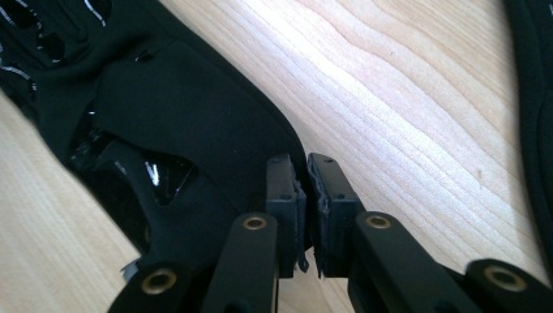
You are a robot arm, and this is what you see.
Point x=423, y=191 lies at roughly 140 millimeters from the camera.
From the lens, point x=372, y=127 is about 147 millimeters away.
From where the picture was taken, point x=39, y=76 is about 117 millimeters away.
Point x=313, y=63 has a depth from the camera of 154 millimeters.
